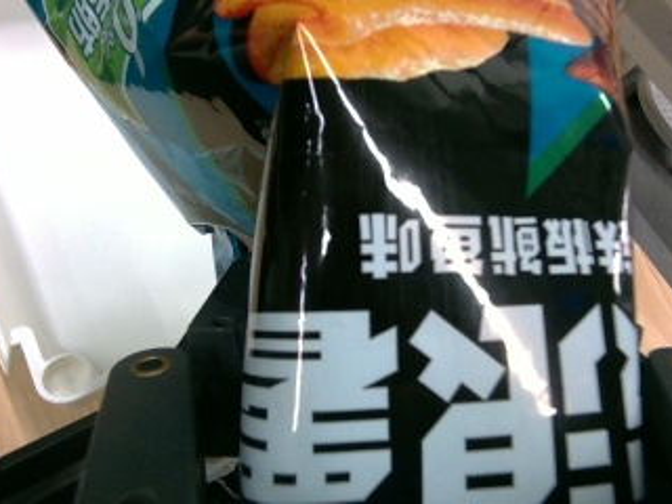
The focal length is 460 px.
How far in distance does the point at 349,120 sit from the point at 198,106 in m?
0.029

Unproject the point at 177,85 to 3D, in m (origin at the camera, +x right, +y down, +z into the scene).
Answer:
(-0.025, -0.027, 0.074)

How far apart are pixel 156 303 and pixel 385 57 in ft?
0.827

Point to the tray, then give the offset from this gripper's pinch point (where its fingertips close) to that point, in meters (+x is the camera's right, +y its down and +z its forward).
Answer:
[57, 242], offset (-0.178, -0.012, 0.165)

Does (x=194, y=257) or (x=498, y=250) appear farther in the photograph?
(x=194, y=257)

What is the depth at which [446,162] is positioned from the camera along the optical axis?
0.061 m

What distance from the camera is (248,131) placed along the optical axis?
7.2cm

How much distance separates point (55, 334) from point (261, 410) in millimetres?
244

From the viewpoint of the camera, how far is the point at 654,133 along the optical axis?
1.687 metres

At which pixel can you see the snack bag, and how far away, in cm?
(435, 261), 6.0 cm

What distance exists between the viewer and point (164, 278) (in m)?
0.287

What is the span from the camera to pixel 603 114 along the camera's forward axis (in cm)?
6.4

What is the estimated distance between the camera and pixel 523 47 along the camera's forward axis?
2.50 inches

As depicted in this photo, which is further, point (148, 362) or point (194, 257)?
point (194, 257)

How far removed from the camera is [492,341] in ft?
0.198

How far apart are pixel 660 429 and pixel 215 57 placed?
0.275 feet

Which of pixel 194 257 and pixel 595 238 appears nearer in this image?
pixel 595 238

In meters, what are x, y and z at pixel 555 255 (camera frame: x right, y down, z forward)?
(0.030, 0.000, 0.062)

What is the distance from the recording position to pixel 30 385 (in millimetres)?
241
